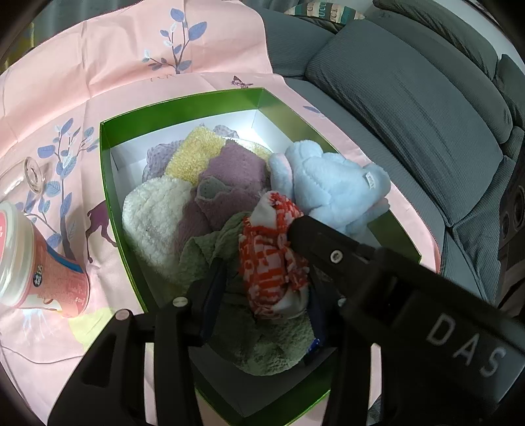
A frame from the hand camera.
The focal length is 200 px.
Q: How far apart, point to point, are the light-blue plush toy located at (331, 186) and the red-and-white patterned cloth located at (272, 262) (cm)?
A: Approximately 6.5cm.
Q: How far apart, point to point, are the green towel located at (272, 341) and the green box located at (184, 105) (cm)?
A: Approximately 22.4cm.
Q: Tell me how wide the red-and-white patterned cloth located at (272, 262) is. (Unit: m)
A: Around 0.028m, I'd say.
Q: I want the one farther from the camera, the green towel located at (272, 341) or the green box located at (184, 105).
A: The green box lies farther out.
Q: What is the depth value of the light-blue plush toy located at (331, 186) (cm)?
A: Close to 12.3cm.
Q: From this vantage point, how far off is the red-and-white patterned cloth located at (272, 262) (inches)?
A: The camera is 3.5in from the red-and-white patterned cloth located at (272, 262).
